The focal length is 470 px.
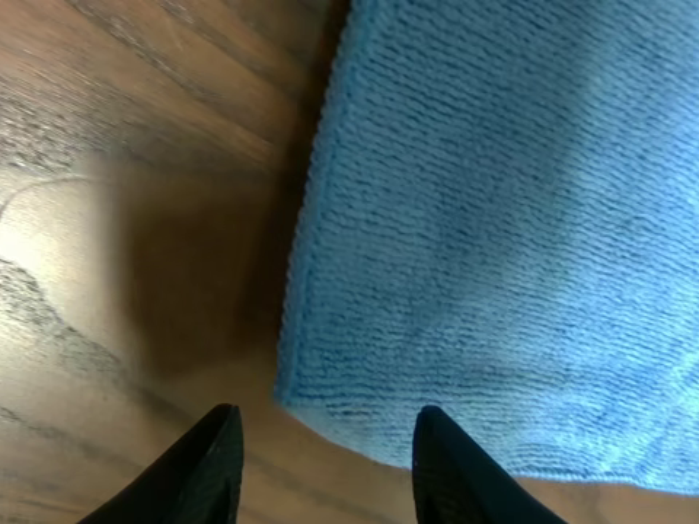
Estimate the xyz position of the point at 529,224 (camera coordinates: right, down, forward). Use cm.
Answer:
(4.5, -0.9, 12.1)

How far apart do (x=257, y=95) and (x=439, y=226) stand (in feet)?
0.163

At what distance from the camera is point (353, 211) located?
10.2 centimetres

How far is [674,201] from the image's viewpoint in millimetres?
136

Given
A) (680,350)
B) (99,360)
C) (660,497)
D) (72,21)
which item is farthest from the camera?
(660,497)

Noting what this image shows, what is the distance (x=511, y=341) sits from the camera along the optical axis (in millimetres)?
129

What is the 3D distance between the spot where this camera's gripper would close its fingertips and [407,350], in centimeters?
3.2

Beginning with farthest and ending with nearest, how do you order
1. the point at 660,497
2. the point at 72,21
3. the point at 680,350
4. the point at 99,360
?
1. the point at 660,497
2. the point at 680,350
3. the point at 99,360
4. the point at 72,21

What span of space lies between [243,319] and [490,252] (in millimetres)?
62

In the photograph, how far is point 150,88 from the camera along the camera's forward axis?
0.287ft

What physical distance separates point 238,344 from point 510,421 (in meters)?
0.082

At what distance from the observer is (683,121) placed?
12.8 cm

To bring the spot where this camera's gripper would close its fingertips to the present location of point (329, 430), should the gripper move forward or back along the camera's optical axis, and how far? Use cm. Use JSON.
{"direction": "forward", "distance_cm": 2.0}

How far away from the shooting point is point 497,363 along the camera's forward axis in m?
0.130

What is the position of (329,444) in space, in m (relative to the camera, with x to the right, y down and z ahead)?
(-0.006, 0.051, 0.131)

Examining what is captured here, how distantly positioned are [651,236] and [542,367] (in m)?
0.048

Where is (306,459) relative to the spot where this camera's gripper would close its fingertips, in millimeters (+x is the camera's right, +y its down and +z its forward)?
(-6, 21, 35)

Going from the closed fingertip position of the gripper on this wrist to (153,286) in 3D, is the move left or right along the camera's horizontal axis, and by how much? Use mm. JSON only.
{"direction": "left", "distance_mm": 36}

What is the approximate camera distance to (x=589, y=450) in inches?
6.15

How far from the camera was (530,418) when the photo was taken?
0.141 metres

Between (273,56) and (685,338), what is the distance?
15.3cm

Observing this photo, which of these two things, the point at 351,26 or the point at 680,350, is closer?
the point at 351,26

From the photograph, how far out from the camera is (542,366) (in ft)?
0.446

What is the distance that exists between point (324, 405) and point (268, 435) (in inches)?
0.88

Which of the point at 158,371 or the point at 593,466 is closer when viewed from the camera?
the point at 158,371

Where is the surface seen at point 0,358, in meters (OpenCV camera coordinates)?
(-0.073, 0.020, 0.094)

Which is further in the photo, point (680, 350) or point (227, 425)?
point (680, 350)
